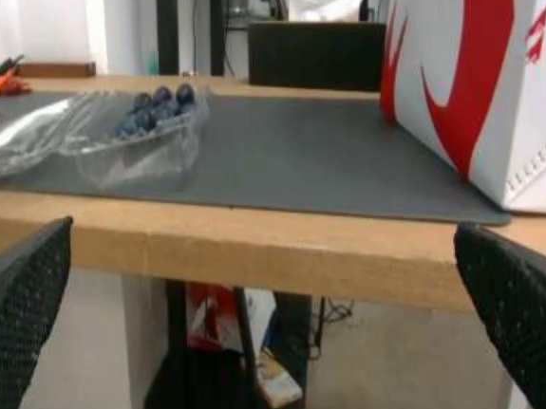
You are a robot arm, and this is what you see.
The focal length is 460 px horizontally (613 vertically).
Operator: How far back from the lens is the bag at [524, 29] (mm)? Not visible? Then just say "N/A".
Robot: 275 millimetres.
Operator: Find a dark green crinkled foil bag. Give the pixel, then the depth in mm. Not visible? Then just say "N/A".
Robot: N/A
